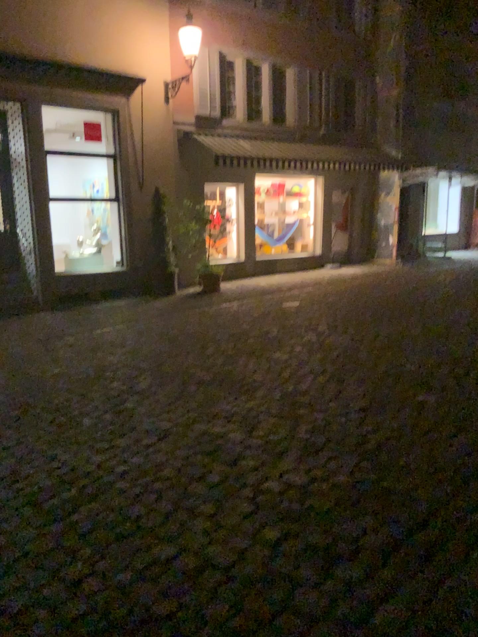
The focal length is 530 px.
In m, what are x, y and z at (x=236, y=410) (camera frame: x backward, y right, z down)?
(-4.29, -0.01, 0.81)

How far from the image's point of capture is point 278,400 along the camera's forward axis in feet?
14.6

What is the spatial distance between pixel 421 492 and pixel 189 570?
1276 mm

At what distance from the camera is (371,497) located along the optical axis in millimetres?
2812

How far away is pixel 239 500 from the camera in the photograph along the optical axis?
2.89 m

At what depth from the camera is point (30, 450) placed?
3.78 meters

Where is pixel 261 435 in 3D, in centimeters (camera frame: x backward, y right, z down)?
(-376, 17, 88)

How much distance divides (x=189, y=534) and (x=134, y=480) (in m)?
0.74

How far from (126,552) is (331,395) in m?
2.42

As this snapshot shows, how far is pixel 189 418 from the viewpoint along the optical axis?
418 centimetres

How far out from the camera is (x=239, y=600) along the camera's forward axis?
212 cm

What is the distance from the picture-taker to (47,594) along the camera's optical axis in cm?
221

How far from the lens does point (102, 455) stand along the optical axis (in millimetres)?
3604

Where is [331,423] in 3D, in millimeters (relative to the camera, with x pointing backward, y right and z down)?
(-3877, 684, 820)

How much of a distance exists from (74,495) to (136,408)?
143cm

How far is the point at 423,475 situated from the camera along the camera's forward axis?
9.82 ft
